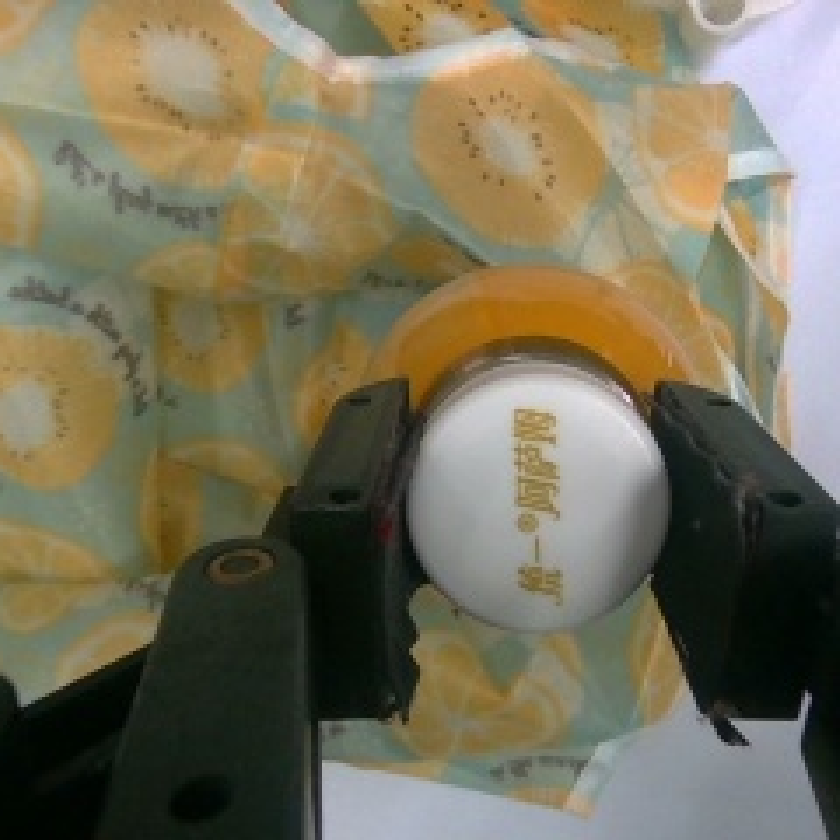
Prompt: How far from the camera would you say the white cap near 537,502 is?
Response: 9.1 centimetres

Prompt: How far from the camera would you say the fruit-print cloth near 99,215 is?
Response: 17.4 centimetres

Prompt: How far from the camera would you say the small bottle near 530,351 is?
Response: 9.7 centimetres

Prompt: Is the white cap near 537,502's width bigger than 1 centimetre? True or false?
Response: true

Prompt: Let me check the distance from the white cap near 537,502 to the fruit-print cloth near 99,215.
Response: 13.7 centimetres

